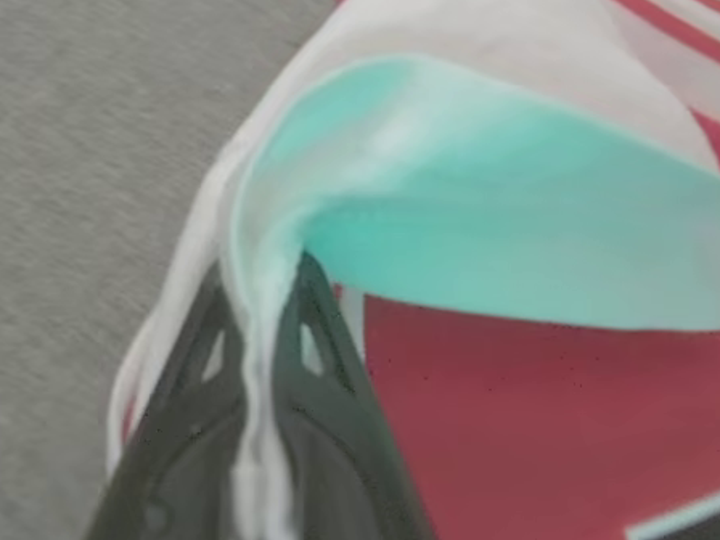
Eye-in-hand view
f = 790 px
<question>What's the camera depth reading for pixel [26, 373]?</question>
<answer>141 mm</answer>
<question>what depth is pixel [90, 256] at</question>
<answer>153 mm</answer>
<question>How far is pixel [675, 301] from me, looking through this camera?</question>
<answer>135 mm</answer>
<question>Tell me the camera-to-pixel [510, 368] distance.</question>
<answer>143 mm</answer>
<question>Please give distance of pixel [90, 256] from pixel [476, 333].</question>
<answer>75 mm</answer>
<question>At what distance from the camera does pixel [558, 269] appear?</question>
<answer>128 mm</answer>
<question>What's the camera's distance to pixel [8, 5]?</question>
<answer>193 mm</answer>
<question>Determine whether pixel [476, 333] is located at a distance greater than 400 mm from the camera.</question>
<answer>no</answer>
